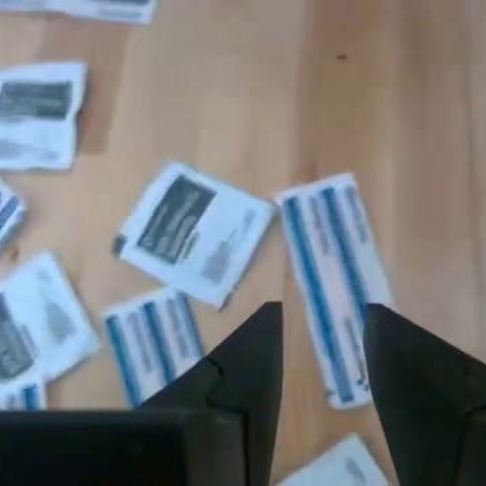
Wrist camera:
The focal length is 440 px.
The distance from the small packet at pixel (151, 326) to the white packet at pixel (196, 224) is 4.6 cm.
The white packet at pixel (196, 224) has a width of 5.6 cm.
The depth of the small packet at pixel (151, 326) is 18.1 cm.
